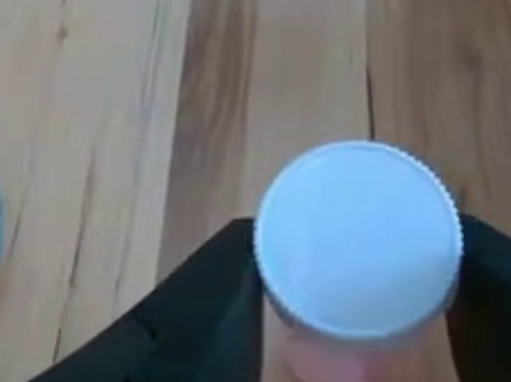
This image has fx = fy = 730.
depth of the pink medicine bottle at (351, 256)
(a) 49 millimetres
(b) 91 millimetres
(b)
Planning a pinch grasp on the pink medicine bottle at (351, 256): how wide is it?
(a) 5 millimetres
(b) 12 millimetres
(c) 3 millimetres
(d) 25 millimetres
(d)
